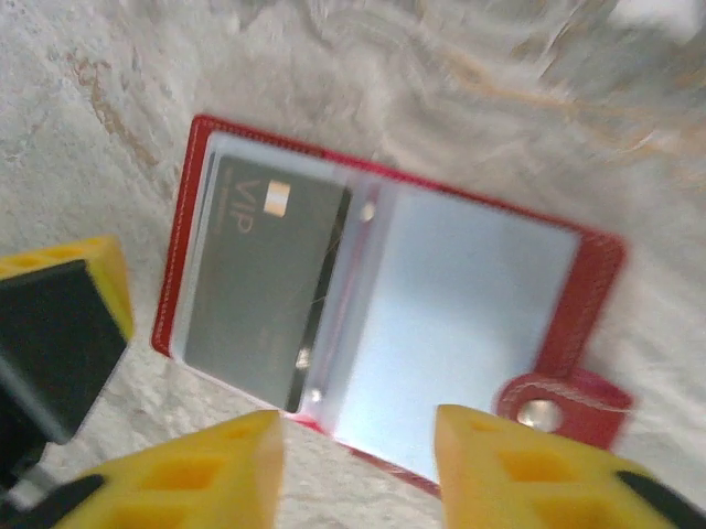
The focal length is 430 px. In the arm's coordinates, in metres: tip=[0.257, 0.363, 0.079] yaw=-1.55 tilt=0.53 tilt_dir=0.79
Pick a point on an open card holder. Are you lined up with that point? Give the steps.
Open card holder: at (474, 320)
Going straight down, the gripper lands at: (425, 353)
Error right in the picture ≈ 0.016 m
Error up in the picture ≈ 0.013 m
Picture right, in the arm's axes = (cos(yaw), sin(yaw)) = (cos(-1.55), sin(-1.55)) = (0.021, -1.000)
Picture up, in the arm's axes = (-sin(yaw), cos(yaw)) = (1.000, 0.021)
Move = error right × picture right + error up × picture up = 0.016 × (0.021, -1.000) + 0.013 × (1.000, 0.021) = (0.013, -0.016) m
New position = tip + move = (0.257, 0.363) + (0.013, -0.016) = (0.270, 0.347) m
Distance to move = √(0.013² + (-0.016)²) = 0.021 m
Lined up (within 0.02 m)? 0.021 ≥ 0.02, so no
